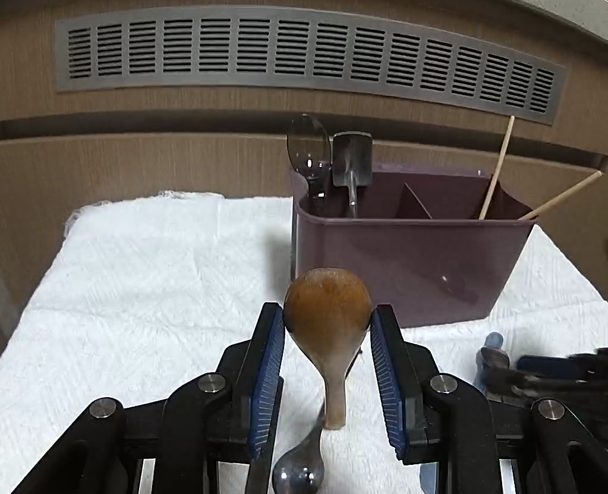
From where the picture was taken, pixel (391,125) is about 36 cm away.
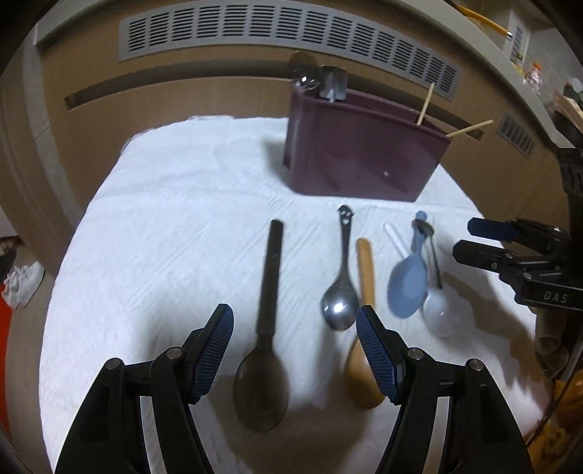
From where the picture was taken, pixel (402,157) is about 21 cm away.
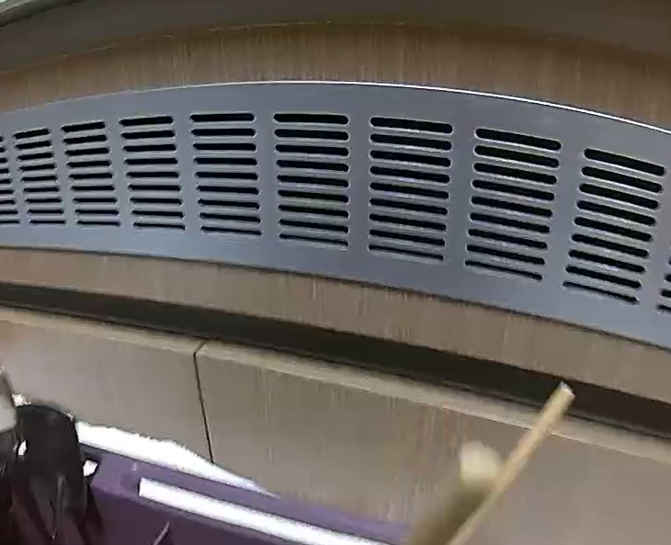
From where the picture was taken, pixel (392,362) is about 25 cm away.
